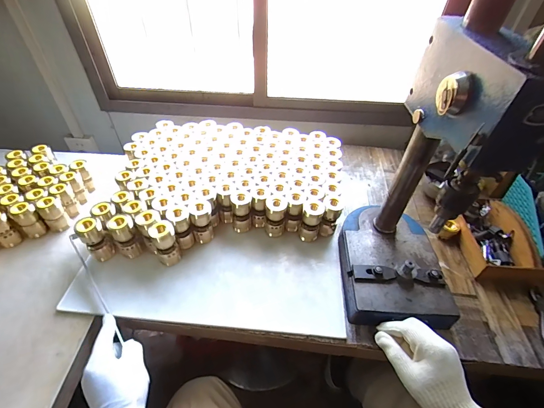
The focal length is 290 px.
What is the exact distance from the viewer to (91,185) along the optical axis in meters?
0.73

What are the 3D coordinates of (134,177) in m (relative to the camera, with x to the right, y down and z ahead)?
(-0.299, -0.058, 0.641)

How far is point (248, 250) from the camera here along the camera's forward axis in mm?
605

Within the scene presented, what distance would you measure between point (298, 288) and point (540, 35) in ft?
1.54

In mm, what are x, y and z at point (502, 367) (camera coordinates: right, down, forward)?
(385, 272, 493)

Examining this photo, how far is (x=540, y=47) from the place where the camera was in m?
0.26

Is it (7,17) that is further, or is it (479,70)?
(7,17)

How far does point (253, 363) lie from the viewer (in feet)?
3.63

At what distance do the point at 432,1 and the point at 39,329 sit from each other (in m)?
1.02

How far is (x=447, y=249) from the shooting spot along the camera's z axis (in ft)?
2.14

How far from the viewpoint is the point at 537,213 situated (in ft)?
1.90

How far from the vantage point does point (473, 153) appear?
319 mm

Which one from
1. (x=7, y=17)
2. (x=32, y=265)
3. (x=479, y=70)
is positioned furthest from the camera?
(x=7, y=17)

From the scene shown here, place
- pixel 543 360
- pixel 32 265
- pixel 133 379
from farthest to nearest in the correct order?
1. pixel 32 265
2. pixel 543 360
3. pixel 133 379

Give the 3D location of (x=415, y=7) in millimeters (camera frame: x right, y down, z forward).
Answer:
(346, -473, 710)

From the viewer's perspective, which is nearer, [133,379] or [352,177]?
[133,379]

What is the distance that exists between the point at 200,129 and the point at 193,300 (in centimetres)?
43.7

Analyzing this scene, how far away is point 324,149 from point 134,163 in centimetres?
44.5

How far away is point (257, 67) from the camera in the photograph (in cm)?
78.3

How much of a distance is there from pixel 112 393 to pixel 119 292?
0.606 ft

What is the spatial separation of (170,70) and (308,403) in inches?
46.40

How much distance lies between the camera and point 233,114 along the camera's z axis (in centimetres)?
87.8

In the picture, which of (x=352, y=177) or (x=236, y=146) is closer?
(x=236, y=146)
